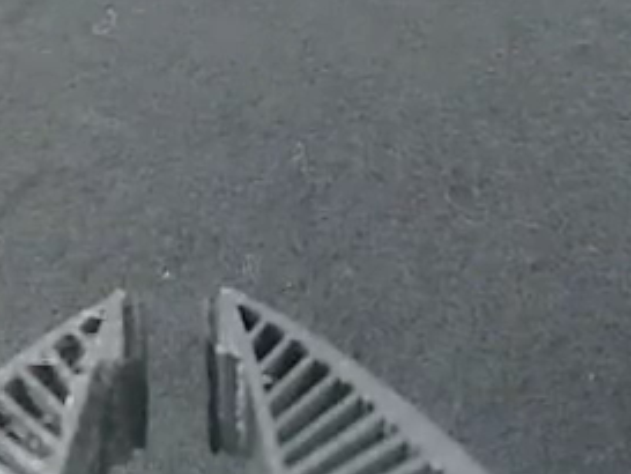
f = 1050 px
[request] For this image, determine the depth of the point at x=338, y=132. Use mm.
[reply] 332 mm
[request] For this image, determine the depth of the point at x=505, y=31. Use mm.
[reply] 350 mm
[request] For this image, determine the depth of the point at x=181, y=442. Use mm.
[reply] 274 mm
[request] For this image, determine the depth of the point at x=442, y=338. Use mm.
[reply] 283 mm
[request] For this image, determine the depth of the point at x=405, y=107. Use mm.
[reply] 335 mm
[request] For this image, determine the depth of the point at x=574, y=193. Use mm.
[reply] 306 mm
